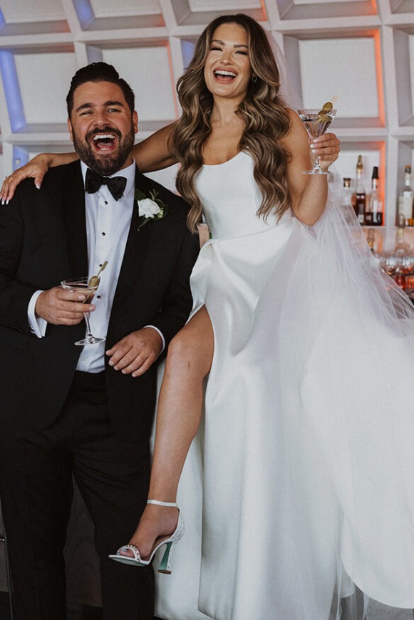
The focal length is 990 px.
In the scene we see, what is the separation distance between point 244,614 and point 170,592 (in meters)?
0.39

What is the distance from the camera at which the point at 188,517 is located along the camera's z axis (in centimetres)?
281

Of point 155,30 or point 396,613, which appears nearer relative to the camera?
point 396,613

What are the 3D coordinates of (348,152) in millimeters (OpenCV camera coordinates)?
(916, -1015, 6441)

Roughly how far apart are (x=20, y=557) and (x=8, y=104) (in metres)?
4.89

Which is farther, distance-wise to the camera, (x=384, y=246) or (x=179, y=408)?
(x=384, y=246)

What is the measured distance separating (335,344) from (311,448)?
28 centimetres

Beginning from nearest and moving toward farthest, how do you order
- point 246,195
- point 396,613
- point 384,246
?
1. point 396,613
2. point 246,195
3. point 384,246

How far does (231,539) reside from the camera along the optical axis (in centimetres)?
264

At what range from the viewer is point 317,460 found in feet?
8.51

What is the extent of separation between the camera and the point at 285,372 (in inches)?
104

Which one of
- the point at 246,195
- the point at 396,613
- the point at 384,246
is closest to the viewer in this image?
the point at 396,613

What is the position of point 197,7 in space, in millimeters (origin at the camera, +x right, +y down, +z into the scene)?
(-58, -1916, 6370)

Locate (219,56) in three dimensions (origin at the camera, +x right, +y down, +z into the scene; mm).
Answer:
(39, -756, 2993)

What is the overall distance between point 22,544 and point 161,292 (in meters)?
0.81

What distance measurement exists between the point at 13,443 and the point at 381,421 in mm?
1006

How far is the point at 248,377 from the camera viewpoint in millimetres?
2615

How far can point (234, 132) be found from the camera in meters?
3.13

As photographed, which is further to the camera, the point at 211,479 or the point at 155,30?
the point at 155,30

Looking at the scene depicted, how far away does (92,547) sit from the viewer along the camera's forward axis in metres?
3.34

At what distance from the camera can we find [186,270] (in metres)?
2.87

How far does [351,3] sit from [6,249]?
388cm

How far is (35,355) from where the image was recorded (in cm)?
270
